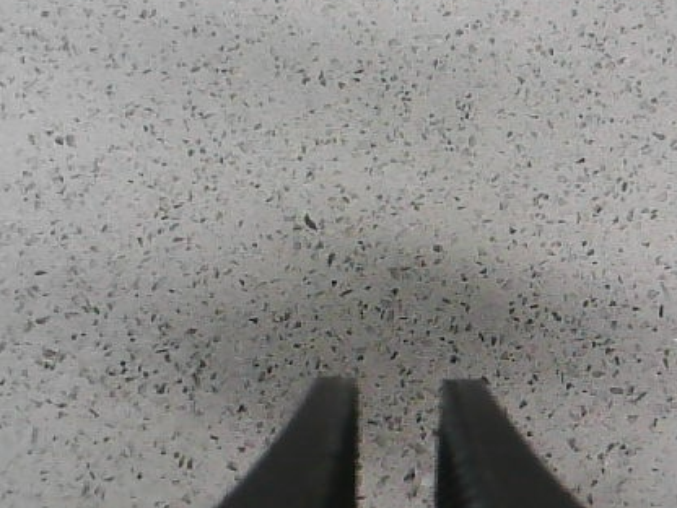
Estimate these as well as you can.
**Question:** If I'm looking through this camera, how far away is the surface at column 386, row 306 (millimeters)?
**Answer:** Somewhere near 237mm.

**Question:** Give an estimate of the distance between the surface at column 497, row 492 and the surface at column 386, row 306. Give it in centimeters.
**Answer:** About 15.5cm apart.

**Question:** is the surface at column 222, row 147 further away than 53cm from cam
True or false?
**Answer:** False.

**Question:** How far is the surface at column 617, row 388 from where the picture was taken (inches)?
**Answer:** Around 8.8in.

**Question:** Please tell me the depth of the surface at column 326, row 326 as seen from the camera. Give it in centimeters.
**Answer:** Close to 23.7cm.

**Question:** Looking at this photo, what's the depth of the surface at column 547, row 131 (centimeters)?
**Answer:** Roughly 25.0cm.

